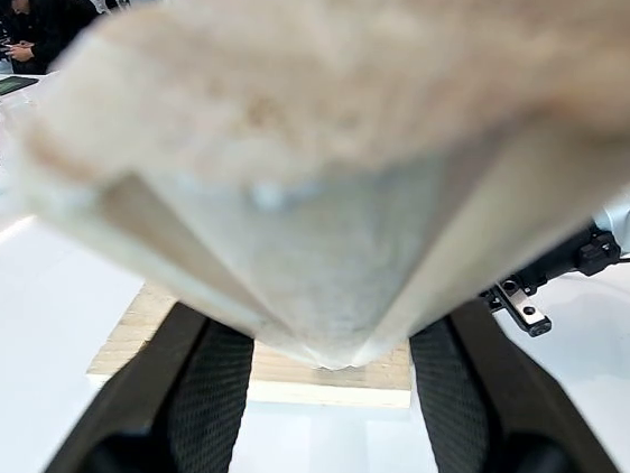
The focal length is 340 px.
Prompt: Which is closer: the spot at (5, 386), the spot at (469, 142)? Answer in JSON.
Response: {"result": "spot at (469, 142)"}

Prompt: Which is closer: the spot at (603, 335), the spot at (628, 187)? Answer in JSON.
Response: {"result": "spot at (628, 187)"}

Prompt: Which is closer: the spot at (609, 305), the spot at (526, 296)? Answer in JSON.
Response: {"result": "spot at (526, 296)"}

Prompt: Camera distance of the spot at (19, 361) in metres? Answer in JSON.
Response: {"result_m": 0.307}

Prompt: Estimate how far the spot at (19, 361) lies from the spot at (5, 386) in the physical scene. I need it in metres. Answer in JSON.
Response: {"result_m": 0.024}

